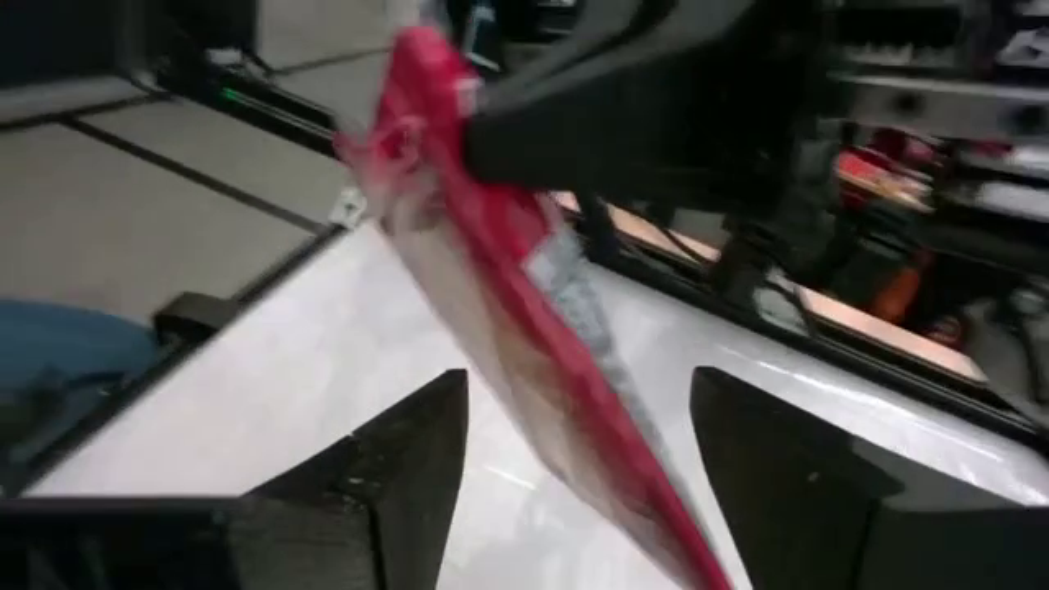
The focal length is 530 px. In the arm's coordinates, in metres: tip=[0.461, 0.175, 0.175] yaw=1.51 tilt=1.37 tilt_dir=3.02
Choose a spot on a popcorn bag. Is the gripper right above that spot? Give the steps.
Popcorn bag: pixel (482, 238)
Going straight down, the gripper lands at: (577, 389)
Gap right in the picture ≈ -0.026 m
Gap up in the picture ≈ 0.015 m
Picture right, in the arm's axes = (cos(yaw), sin(yaw)) = (cos(1.51), sin(1.51)) = (0.061, 0.998)
Picture up, in the arm's axes = (-sin(yaw), cos(yaw)) = (-0.998, 0.061)
Move = gap right * picture right + gap up * picture up = -0.026 * (0.061, 0.998) + 0.015 * (-0.998, 0.061) = (-0.017, -0.025) m
Target = tip + move = (0.461, 0.175) + (-0.017, -0.025) = (0.444, 0.150) m
Length of the move = sqrt((-0.017)^2 + (-0.025)^2) = 0.030 m
Lined up (within 0.02 m)? 0.030 >= 0.02, so no
